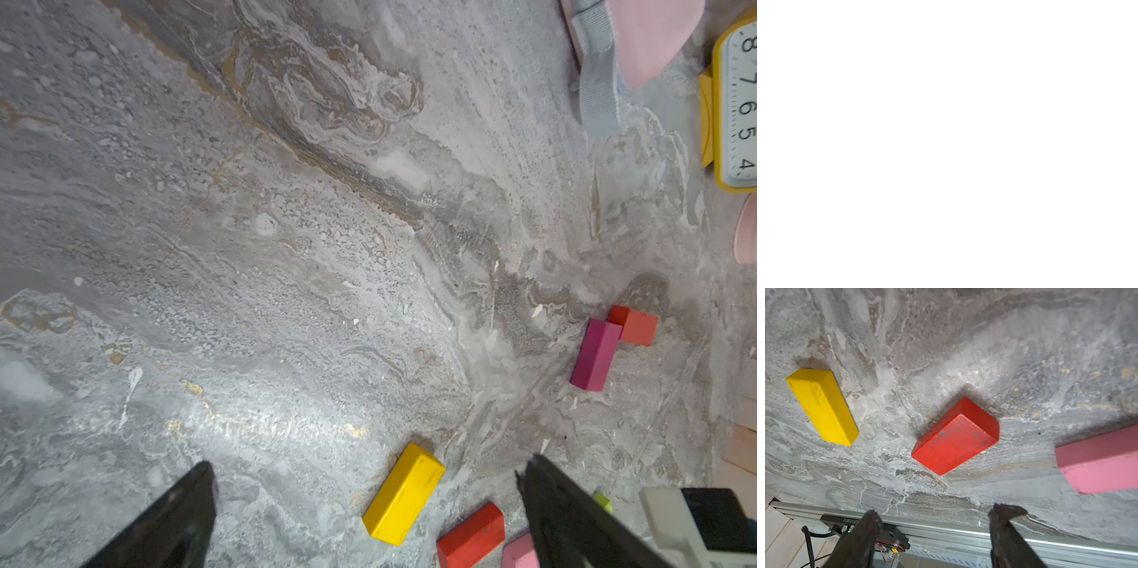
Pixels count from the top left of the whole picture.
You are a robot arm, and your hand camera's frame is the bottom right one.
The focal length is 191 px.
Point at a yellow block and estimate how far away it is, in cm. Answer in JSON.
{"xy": [822, 407], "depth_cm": 13.3}
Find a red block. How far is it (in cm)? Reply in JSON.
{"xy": [955, 436], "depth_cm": 11.5}
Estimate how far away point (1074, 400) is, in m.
0.096
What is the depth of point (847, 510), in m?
0.339
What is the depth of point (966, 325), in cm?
8.8
